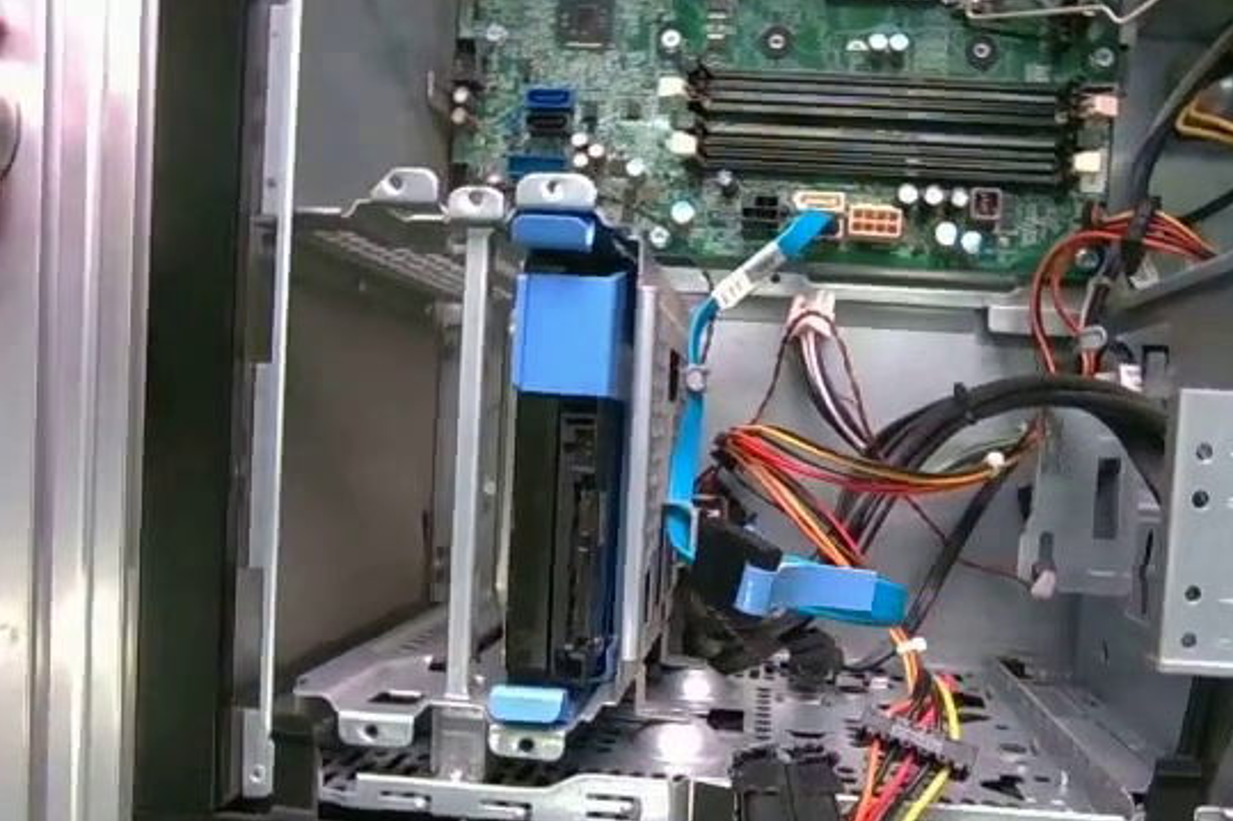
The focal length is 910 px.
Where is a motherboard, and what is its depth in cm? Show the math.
Pixel: (742, 67)
Edges: (457, 60), (1089, 104)
Span in pixels = √((1089 − 457)² + (104 − 60)²) = 634 px
Real span ≈ 23.2 cm
Depth = focal length × real span / span in pixels = 910 × 23.2 / 634 = 33.3 cm
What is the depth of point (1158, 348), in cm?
29.1
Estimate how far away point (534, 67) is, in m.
0.343
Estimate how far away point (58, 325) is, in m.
0.376
